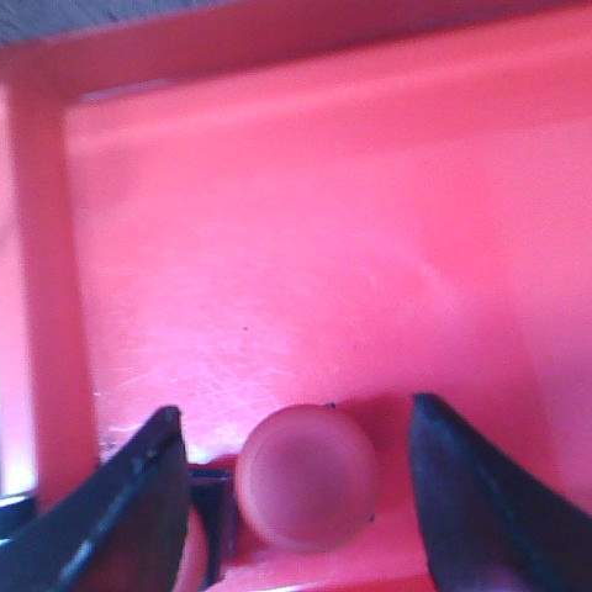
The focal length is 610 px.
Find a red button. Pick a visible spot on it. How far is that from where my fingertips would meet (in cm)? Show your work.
Where the fingertips would meet: at (307, 448), depth ≈ 11.7 cm
Red button: at (308, 475), depth ≈ 16.0 cm
Forward = object depth − fingertip depth = 16.0 − 11.7 = 4.3 cm
Right of the fingertips ≈ 0.1 cm
Down from the fingertips ≈ 1.9 cm
Straight-line distance = √(forward² + right² + down²) = √(4.3² + 0.1² + 1.9²) = 4.7 cm
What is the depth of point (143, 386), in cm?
24.5
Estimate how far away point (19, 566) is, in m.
0.066
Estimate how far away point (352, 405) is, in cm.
23.8
